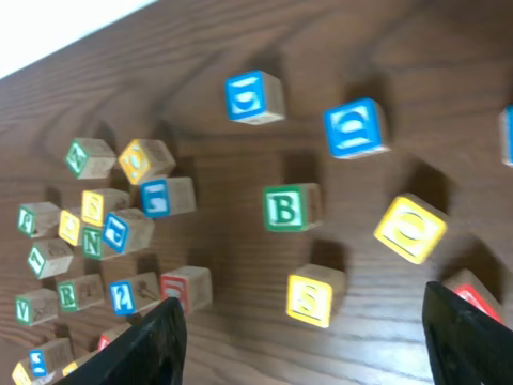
Estimate the camera's range to the yellow block @ (309, 298). 0.230 m
How wide is the yellow block @ (309, 298) from the gripper's point of view? 0.031 m
